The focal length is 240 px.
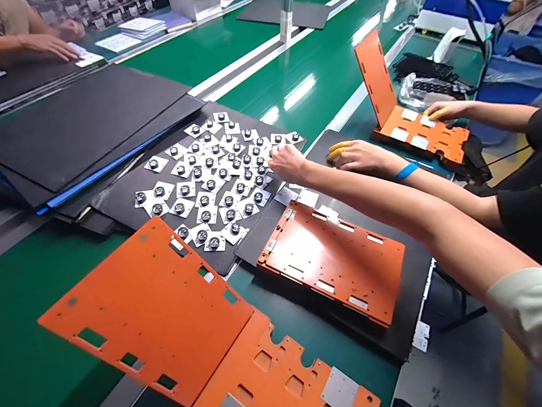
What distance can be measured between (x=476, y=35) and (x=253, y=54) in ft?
2.934

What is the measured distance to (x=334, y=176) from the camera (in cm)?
42.7

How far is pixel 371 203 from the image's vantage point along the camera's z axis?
379 millimetres

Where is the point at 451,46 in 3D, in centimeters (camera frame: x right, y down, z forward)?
(72.1, -62.6, 94.7)

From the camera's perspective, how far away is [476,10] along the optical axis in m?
0.882

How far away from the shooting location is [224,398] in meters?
0.357

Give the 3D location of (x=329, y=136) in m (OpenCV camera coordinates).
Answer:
(0.179, -0.204, 0.720)

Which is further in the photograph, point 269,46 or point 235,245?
point 269,46

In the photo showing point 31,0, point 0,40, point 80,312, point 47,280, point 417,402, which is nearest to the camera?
point 80,312

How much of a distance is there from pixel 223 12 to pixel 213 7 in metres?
0.146

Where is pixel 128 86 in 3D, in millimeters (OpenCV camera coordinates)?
(-467, -384, 778)

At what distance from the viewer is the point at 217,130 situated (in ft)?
2.364

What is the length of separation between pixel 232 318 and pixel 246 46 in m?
1.488

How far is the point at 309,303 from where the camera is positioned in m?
0.455

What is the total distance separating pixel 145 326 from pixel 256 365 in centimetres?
18.5

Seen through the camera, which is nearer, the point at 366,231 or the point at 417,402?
the point at 366,231

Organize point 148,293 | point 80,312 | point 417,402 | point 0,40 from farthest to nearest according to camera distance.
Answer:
point 417,402 → point 0,40 → point 148,293 → point 80,312

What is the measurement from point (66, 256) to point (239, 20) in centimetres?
143.1

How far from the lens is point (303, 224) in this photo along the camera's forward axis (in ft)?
1.626

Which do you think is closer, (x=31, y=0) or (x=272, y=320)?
(x=272, y=320)

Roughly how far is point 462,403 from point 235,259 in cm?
105.6

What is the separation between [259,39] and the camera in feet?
4.605

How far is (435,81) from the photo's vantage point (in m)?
0.843
